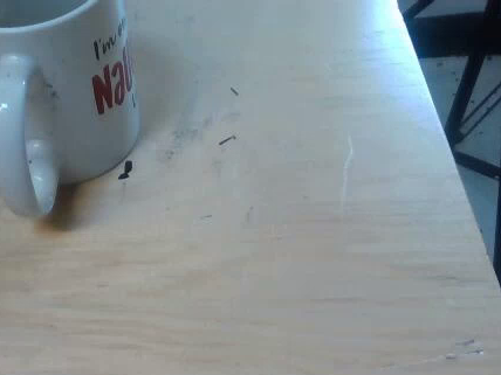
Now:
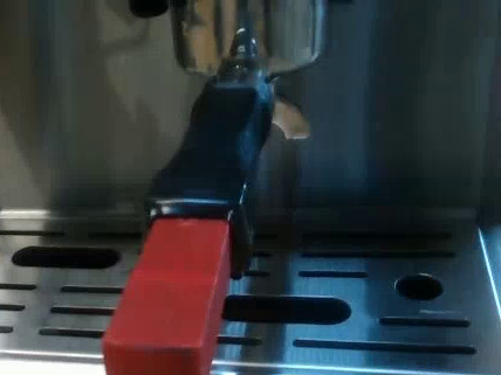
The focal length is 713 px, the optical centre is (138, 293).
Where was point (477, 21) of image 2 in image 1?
out of view
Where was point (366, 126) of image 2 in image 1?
out of view
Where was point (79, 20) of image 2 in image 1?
out of view
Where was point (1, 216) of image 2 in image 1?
out of view
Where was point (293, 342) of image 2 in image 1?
out of view
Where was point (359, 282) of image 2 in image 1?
out of view
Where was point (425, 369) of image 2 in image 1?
out of view
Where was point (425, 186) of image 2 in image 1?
out of view
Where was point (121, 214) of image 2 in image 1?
out of view
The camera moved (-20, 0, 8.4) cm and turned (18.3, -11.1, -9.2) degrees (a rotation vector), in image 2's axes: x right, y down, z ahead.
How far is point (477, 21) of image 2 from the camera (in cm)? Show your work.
In image 1: out of view, so can't triangulate
Estimated depth ≈ 29.8 cm
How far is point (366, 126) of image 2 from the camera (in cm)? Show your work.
In image 1: out of view, so can't triangulate
Estimated depth ≈ 33.3 cm
